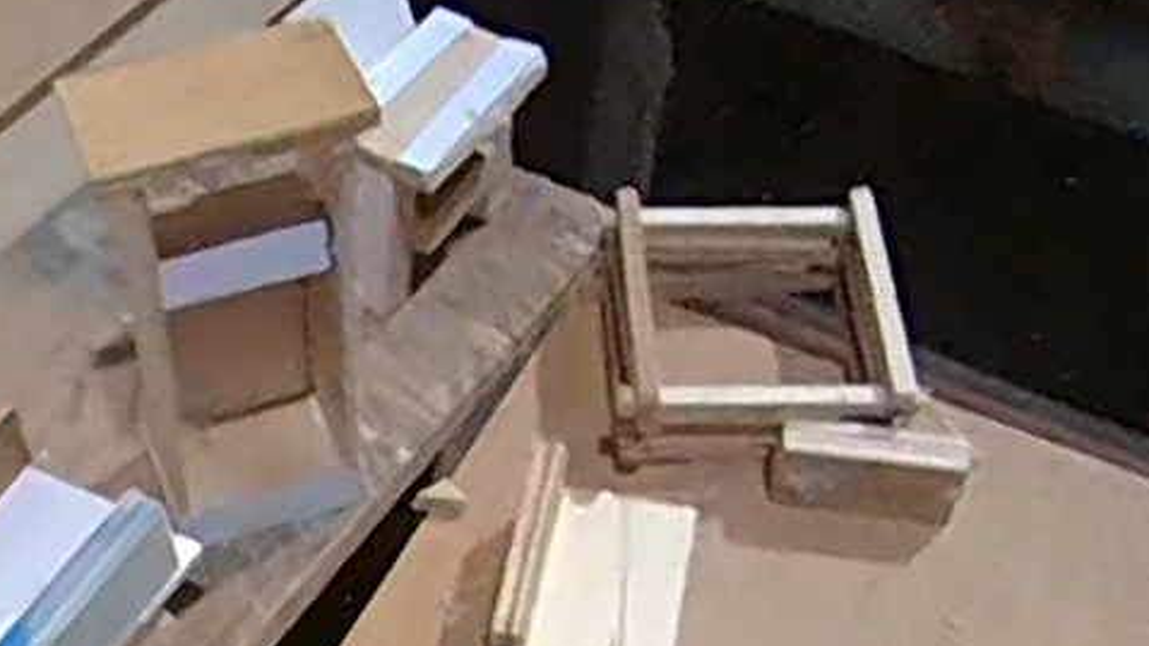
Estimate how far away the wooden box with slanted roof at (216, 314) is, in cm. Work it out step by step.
Edges: (199, 44), (317, 517)
Physical size ≈ 17.1 cm
Apparent size = √((317 − 199)² + (517 − 44)²) = 487 px
Focal length ≈ 1590 px
Distance from the camera = focal length × physical size / apparent size = 1590 × 17.1 / 487 = 55.8 cm
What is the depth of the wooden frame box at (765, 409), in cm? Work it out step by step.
Edges: (607, 335), (908, 337)
Physical size ≈ 12.3 cm
Apparent size = √((908 − 607)² + (337 − 335)²) = 301 px
Distance from the camera = focal length × physical size / apparent size = 1590 × 12.3 / 301 = 65.0 cm
